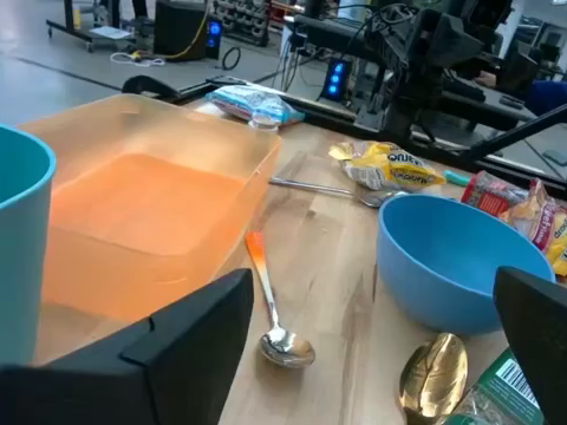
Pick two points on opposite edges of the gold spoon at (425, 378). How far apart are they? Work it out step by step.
Physical span ≈ 4.1 cm
Edges: (401, 378), (466, 378)
Span in the image = 466 − 401 = 65 px
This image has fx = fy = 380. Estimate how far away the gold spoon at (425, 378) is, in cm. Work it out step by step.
Depth = focal length × physical span / span in the image = 380 × 4.1 / 65 = 24.0 cm
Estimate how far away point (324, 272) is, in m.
0.353
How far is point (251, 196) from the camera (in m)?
0.356
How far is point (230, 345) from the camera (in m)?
0.090
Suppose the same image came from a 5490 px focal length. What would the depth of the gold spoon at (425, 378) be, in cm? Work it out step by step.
Depth = focal length × physical span / span in the image = 5490 × 4.1 / 65 = 346.3 cm
